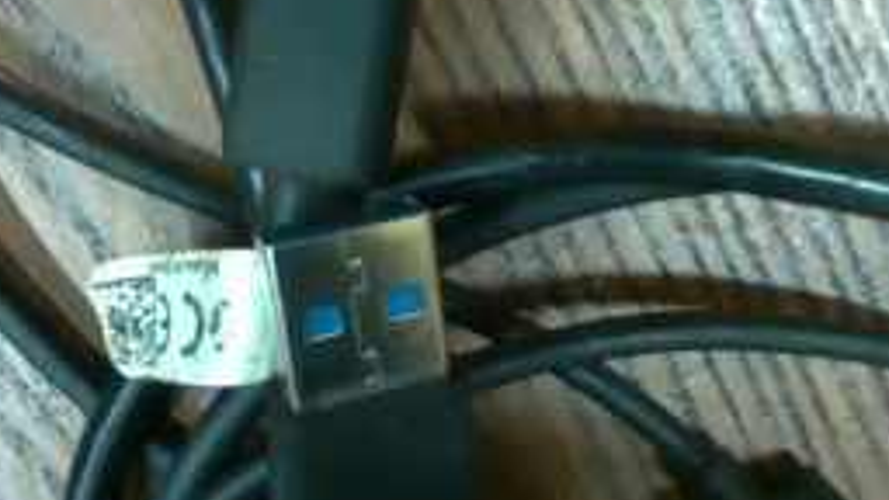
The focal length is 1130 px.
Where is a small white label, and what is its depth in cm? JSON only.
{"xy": [185, 303], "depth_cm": 9.1}
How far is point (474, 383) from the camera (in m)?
0.102
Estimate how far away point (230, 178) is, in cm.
10.5
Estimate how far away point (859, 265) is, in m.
0.106
